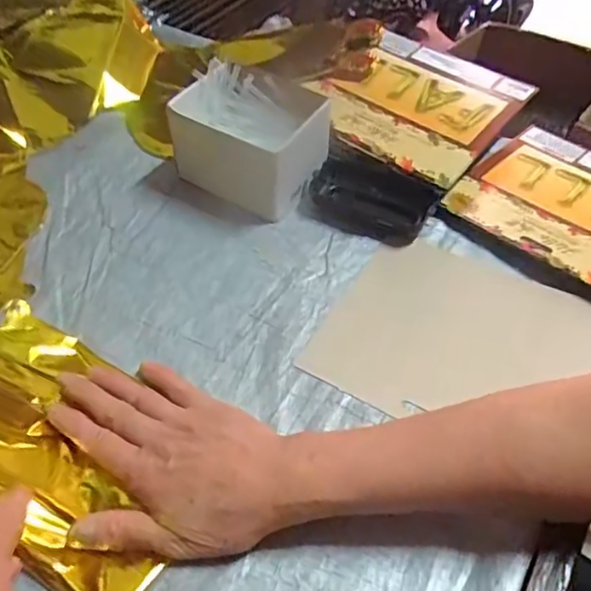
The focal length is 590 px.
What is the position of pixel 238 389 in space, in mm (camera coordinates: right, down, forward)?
(-42, 68, 426)

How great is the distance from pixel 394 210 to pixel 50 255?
0.993 ft

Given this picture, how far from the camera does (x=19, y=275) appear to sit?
0.495 m

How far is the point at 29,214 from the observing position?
543 millimetres

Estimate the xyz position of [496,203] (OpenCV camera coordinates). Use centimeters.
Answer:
(17.8, -8.1, 52.0)

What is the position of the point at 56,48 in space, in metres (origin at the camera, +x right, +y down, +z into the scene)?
(-0.268, -0.276, 0.658)

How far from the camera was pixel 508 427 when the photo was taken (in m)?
0.305

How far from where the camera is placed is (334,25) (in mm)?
649

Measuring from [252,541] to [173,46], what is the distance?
58.4cm

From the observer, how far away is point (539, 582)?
1.077ft

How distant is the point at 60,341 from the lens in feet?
1.428

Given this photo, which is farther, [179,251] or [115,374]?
[179,251]

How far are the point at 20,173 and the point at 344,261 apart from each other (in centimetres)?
33.4

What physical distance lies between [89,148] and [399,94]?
31.6 centimetres

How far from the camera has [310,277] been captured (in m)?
0.491

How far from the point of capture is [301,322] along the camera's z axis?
0.457m

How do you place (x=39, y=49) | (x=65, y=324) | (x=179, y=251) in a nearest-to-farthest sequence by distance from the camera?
1. (x=65, y=324)
2. (x=179, y=251)
3. (x=39, y=49)

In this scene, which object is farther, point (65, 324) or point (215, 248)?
point (215, 248)

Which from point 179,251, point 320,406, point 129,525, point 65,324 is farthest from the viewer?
point 179,251

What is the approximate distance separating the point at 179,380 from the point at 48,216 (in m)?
0.230

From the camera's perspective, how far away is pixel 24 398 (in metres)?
0.404

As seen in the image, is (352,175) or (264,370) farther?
(352,175)

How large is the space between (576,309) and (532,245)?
0.211ft
